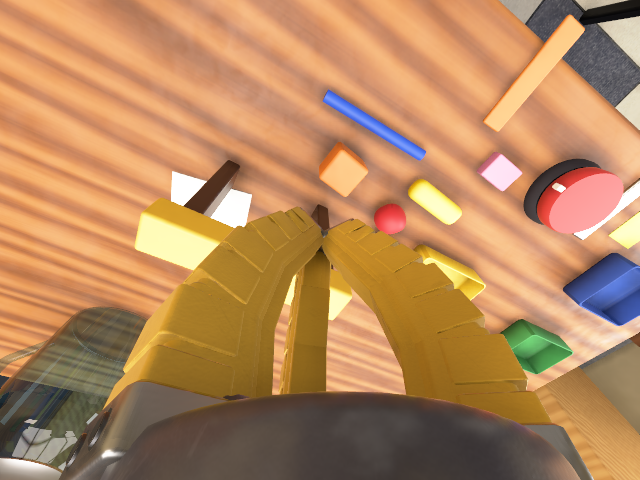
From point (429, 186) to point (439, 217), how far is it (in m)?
0.059

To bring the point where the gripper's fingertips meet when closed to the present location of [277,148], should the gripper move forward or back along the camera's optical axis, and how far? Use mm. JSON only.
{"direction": "forward", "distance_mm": 245}

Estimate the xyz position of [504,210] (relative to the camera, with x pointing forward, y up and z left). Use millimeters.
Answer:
(440, 49, -308)

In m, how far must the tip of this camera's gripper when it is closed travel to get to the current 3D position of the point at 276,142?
0.285

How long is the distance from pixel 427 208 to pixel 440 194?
2.7 centimetres

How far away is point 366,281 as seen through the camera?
0.307 feet

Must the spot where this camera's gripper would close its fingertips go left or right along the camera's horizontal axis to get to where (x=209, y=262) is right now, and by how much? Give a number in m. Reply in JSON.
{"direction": "left", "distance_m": 0.026}

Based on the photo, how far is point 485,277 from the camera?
520 mm

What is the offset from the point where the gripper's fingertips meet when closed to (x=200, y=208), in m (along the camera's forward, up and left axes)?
(0.128, 0.033, 0.119)

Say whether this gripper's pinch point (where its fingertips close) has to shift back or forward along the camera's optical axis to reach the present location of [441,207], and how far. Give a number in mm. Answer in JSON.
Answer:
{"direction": "forward", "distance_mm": 271}

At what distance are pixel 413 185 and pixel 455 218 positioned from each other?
0.295ft

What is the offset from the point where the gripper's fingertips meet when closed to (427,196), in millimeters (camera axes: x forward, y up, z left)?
(261, 67, -162)

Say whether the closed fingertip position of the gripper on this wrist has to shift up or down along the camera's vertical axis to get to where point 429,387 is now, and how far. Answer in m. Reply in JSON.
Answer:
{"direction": "down", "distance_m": 0.031}

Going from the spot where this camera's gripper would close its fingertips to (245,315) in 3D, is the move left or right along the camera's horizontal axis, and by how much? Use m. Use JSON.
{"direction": "left", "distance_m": 0.017}

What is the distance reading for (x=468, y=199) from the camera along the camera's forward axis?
1.406ft

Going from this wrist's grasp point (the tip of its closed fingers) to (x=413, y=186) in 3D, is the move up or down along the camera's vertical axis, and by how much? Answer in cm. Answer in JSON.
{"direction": "up", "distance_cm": 8.3}

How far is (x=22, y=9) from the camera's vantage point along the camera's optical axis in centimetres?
29.5

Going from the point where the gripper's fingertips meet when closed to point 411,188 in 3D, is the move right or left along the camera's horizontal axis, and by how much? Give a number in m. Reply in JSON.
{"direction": "right", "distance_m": 0.139}

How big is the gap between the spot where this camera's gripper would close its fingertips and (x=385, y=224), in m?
0.283

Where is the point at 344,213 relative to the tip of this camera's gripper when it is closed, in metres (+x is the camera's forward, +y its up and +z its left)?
(0.303, 0.046, -0.041)
